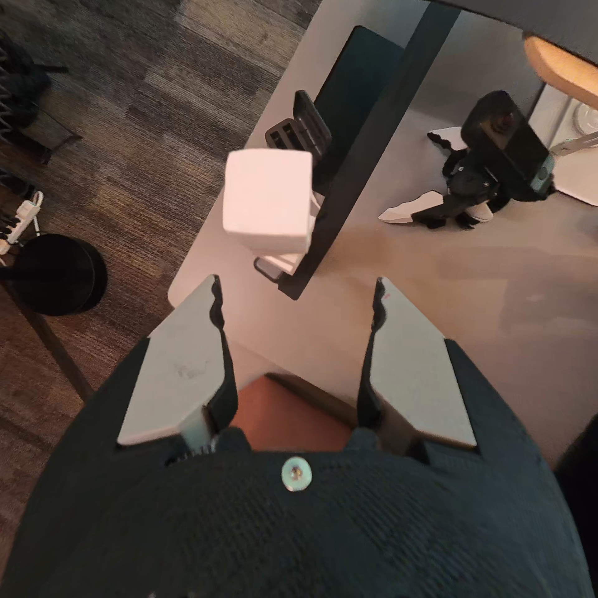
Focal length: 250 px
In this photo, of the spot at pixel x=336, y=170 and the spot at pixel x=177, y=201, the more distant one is the spot at pixel x=177, y=201.
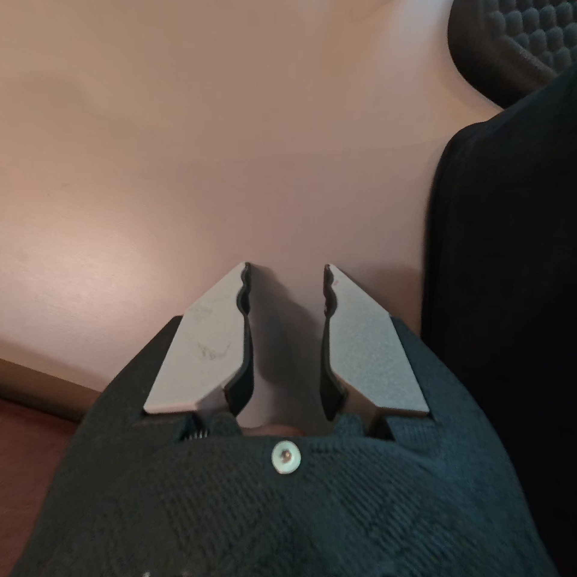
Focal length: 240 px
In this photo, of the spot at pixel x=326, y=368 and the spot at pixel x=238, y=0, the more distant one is the spot at pixel x=238, y=0.
